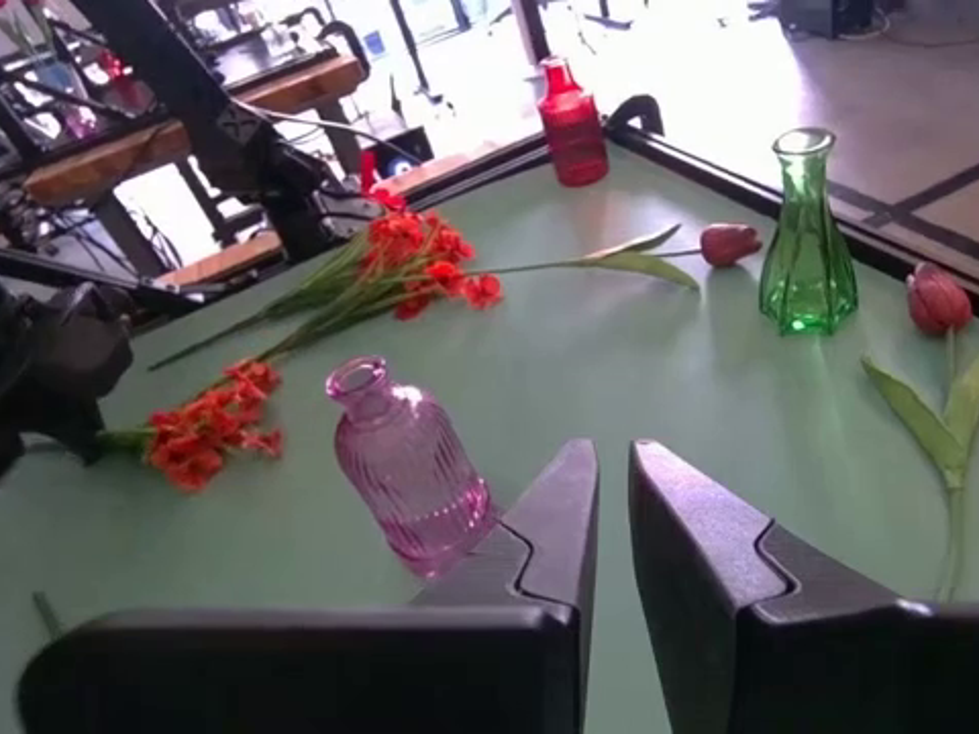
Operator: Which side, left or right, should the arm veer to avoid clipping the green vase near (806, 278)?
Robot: left
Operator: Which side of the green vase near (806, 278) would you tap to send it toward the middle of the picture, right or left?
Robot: right
